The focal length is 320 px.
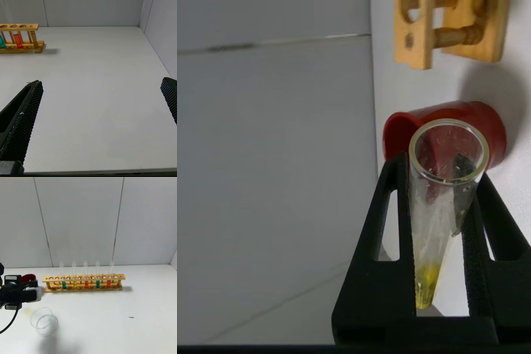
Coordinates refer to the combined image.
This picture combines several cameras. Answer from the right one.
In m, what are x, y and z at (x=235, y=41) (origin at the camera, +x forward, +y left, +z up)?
(0.372, 0.128, 0.150)

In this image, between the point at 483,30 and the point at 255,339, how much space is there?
0.601 meters

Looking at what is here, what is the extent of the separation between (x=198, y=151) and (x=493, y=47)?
0.347 metres

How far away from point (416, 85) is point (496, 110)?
0.125 meters

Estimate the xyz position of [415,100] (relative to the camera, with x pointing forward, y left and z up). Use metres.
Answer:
(0.388, -0.077, 0.095)

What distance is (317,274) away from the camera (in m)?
0.596

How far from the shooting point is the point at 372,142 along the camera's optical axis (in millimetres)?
518

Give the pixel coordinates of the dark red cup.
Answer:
(488,127)

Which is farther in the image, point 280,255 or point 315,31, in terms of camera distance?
point 280,255

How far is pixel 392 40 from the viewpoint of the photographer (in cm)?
39.3

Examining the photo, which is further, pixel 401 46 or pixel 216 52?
pixel 216 52

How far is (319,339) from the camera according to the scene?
2.248 ft

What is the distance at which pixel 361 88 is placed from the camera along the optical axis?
1.522ft

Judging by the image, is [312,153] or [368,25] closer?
[368,25]

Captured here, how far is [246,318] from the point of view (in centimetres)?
56.0

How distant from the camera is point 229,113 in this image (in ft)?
1.328

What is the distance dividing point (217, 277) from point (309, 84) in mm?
310

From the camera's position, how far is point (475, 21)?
9.97 inches
